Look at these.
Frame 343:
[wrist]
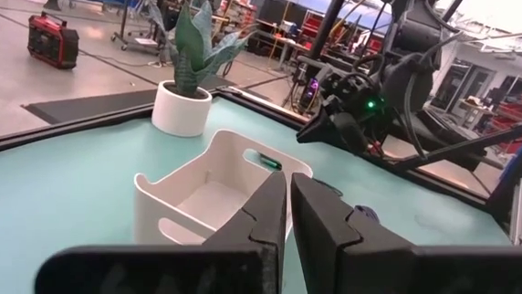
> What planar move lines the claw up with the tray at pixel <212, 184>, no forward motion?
Left 85 mm, then down 164 mm.
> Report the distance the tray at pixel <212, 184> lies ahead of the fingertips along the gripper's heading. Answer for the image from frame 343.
284 mm.
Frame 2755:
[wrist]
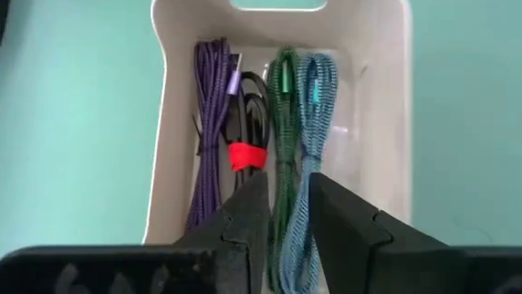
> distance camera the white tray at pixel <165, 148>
189 mm.
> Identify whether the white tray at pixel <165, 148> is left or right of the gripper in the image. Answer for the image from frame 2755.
Left.
